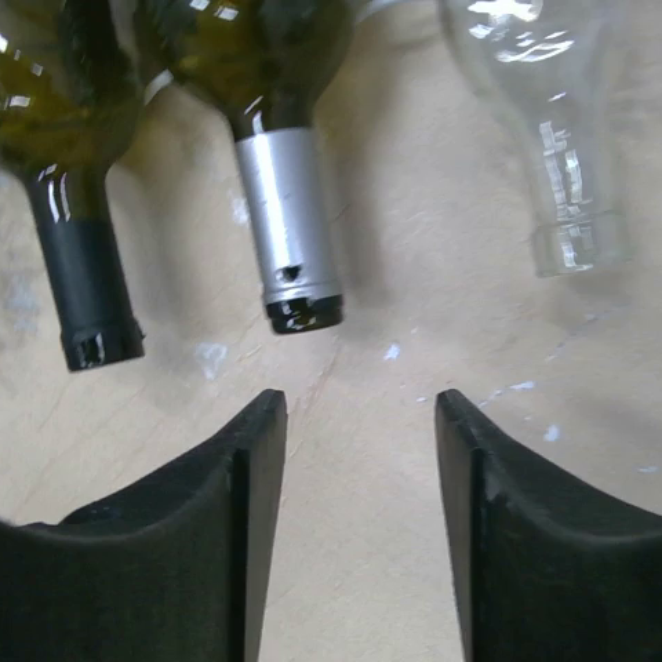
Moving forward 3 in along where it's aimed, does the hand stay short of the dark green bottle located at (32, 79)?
yep

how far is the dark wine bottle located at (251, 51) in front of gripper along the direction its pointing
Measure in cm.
11.1 cm forward.

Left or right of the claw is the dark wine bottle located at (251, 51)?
I'd say left.

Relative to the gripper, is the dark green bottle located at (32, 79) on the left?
yep

